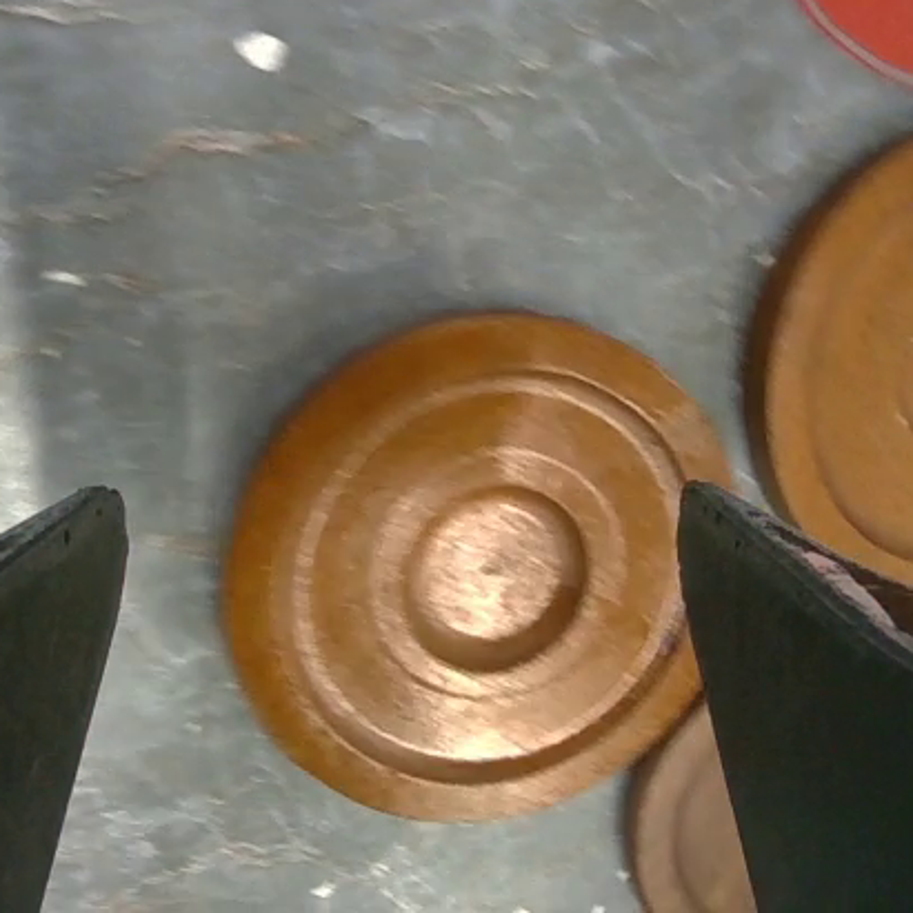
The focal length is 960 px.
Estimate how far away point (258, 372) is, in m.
0.187
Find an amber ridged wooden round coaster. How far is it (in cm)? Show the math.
Position in the image: (467, 669)
Edge pixels: (437, 817), (506, 313)
Size in the image = sqrt((506 - 437)^2 + (817 - 313)^2) = 509 px
True size: about 10.9 cm
Distance = focal length * true size / size in the image = 960 * 10.9 / 509 = 20.6 cm
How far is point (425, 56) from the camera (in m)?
0.182
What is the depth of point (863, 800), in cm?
8.8
